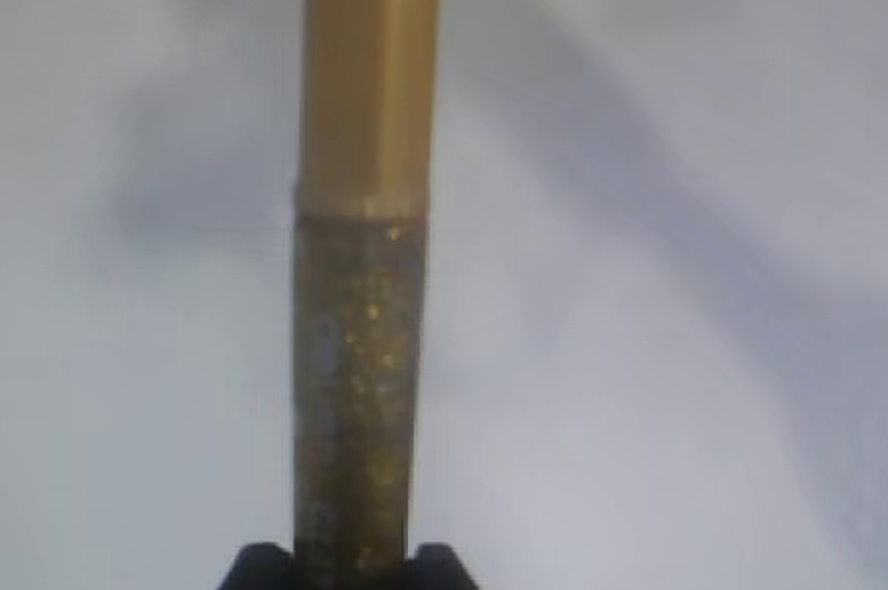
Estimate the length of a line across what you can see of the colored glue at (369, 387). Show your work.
Physical size ≈ 1.3 cm
Opposite edges: (295, 384), (417, 389)
Size in the image = √((417 − 295)² + (389 − 384)²) = 122 px
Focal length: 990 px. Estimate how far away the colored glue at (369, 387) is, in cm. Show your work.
Distance = focal length × physical size ÷ size in the image = 990 × 1.3 ÷ 122 = 10.5 cm
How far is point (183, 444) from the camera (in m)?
0.33
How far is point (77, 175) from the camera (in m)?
0.34
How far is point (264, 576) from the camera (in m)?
0.11
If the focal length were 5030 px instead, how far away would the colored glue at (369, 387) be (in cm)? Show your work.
Distance = focal length × physical size ÷ size in the image = 5030 × 1.3 ÷ 122 = 53.6 cm
